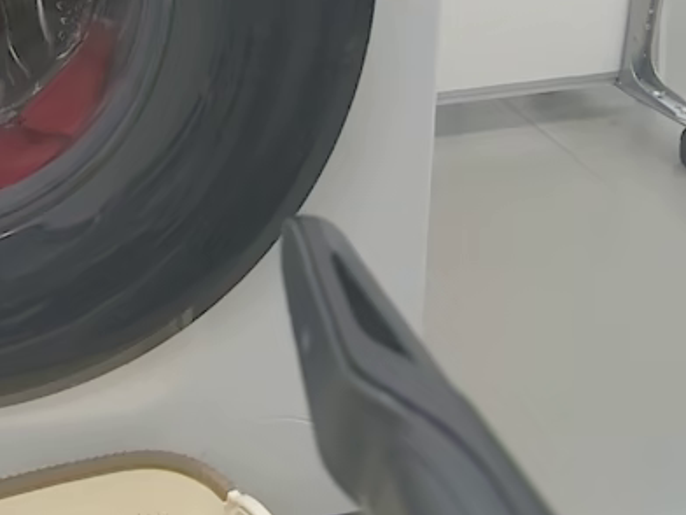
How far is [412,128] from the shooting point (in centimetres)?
47.7

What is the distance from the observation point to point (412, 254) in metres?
0.532

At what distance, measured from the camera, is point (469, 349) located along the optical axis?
0.827m

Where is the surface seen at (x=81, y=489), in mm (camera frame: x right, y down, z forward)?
(-159, 143, 520)

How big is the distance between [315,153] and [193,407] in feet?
0.725

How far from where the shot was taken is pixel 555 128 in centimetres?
122.1

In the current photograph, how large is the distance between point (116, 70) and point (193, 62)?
4.5 cm

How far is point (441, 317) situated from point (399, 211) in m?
0.363

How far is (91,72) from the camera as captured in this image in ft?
1.367

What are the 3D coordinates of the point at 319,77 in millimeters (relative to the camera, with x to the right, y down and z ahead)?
(-10, -84, 400)

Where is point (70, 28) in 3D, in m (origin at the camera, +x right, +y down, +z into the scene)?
(-0.135, -0.116, 0.408)

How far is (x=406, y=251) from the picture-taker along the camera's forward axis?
0.530 meters

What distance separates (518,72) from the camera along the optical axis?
126.7 centimetres

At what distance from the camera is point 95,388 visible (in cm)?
52.8

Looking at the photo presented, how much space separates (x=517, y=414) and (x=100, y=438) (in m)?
0.363

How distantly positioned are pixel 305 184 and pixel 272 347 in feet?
0.483

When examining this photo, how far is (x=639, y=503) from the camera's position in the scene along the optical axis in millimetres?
713
